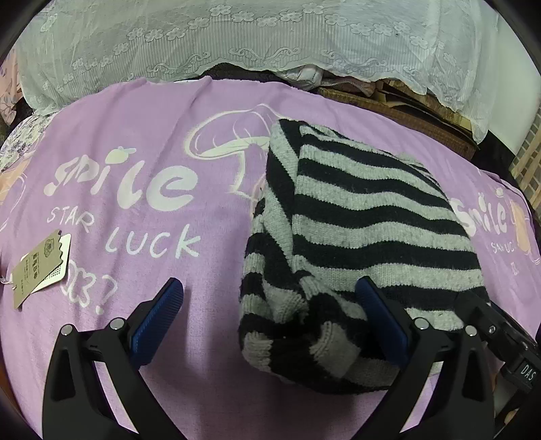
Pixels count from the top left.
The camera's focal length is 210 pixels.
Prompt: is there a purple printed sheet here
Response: Yep

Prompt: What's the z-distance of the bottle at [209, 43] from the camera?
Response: No bottle in view

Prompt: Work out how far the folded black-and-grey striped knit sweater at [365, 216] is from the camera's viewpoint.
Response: 4.7 in

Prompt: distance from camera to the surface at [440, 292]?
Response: 3.4 in

